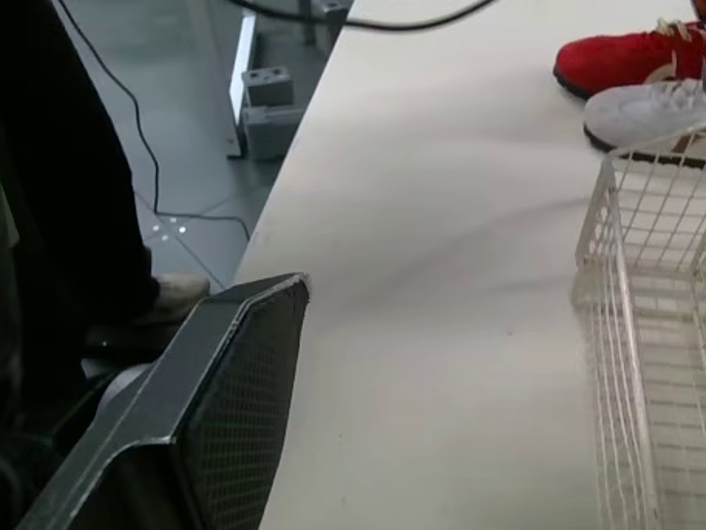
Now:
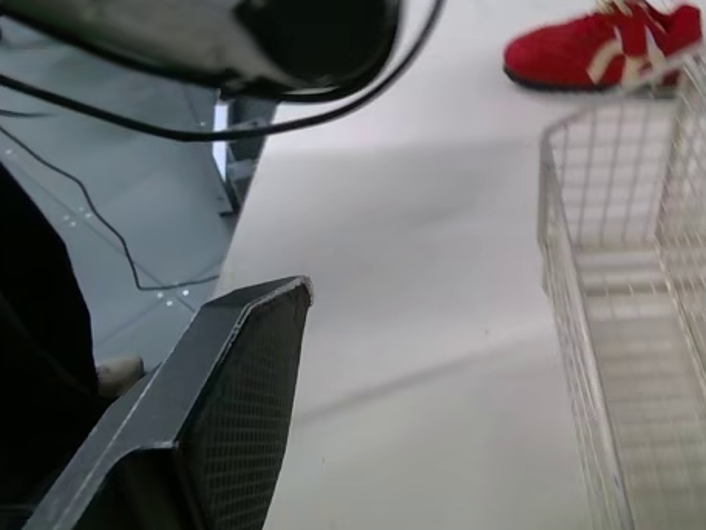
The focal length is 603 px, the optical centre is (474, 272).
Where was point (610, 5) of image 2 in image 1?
[671, 27]
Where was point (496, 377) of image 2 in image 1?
[515, 388]
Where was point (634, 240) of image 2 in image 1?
[671, 268]
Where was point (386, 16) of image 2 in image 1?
moved
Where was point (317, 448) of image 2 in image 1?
[329, 432]
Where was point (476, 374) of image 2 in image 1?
[495, 382]
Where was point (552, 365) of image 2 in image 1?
[571, 384]
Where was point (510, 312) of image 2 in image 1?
[535, 324]
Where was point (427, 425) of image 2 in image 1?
[441, 426]
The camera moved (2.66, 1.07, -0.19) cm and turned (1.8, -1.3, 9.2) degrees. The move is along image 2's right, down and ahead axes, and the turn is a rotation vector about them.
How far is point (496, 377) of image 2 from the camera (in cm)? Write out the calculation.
Match in image 1: (515, 388)
Lens distortion: small
Corrected for the turn = (515, 388) rotated by (-1.8, 1.3, -9.2) degrees = (549, 399)
Shift in x = 549 - 496 = 53 px
Pixels from centre = 549 - 474 = 75 px
Depth = (focal length * move right - pixels from centre * move ahead) / shift = (603 * 2.66 - 75 * (-0.19)) / 53 = (1603.98 - (-14.25)) / 53 = 1618.23 / 53 = 30.5 cm
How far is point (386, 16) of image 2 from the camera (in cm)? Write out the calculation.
Match in image 1: it moved, so can't triangulate
Depth ≈ 26.5 cm
